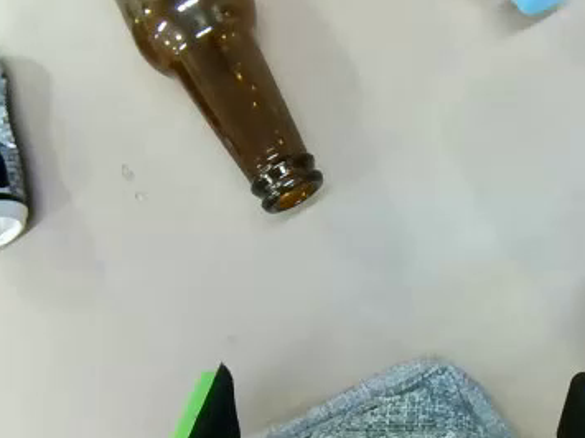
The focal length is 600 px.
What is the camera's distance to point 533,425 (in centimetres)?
21.6

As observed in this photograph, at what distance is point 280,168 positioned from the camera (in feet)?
0.73

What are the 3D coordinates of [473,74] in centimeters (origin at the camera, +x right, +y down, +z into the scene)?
(7.5, -6.2, 24.0)

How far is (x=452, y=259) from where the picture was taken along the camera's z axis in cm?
23.3

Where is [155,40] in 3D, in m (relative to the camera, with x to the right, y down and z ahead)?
(-0.057, -0.073, 0.234)

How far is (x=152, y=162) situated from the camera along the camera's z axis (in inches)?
10.74

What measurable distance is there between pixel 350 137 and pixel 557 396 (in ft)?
0.45

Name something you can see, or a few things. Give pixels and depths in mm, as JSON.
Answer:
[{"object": "brown bottle", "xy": [203, 22], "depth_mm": 229}, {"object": "bench", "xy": [491, 218], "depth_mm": 231}]

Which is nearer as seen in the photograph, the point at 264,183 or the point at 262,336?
the point at 264,183

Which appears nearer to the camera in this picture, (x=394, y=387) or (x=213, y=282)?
(x=394, y=387)

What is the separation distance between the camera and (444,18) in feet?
0.81

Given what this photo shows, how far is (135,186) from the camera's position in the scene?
27.4 cm

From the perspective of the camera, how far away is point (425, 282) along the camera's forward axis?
0.770 feet

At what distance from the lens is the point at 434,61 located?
0.24 metres

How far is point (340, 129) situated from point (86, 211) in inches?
5.04

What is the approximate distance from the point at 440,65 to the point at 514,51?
0.03 metres

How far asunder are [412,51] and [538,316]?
4.86 inches
